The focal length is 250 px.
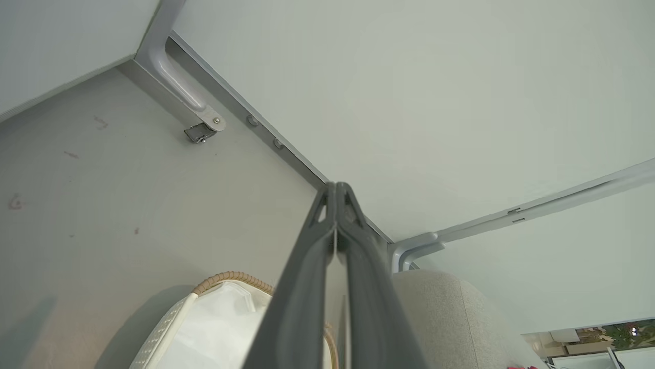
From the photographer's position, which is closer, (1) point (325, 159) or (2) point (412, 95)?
(2) point (412, 95)

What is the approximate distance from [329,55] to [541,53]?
1.328 feet

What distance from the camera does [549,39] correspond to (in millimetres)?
431

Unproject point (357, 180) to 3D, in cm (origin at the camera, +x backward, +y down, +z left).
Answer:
(-74.6, 1.2, -8.9)

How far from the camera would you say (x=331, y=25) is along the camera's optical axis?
1.581ft

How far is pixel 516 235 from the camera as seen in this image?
2.608ft

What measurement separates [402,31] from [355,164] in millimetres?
345

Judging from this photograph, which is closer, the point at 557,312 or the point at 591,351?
the point at 557,312

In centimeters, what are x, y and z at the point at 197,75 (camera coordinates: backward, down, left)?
(-63.1, -26.0, 33.7)

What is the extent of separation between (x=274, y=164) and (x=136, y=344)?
490 mm

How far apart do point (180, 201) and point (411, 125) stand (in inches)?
20.91

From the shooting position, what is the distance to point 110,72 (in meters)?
0.472

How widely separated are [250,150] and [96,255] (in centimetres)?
39.7

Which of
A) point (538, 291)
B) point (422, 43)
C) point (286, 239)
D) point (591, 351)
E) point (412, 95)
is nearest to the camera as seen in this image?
point (422, 43)

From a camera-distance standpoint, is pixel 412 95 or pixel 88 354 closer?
pixel 88 354

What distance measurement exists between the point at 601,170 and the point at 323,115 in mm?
706

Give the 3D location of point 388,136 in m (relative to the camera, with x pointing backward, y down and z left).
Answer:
(-0.630, -0.101, -0.151)

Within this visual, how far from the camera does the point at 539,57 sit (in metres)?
0.454

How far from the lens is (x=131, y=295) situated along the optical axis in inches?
14.44

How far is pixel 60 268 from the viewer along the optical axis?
0.318m

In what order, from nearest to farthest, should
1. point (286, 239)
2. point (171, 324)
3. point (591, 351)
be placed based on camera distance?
point (171, 324) → point (286, 239) → point (591, 351)

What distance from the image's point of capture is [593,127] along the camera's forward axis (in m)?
0.523

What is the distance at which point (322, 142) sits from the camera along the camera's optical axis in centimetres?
67.3
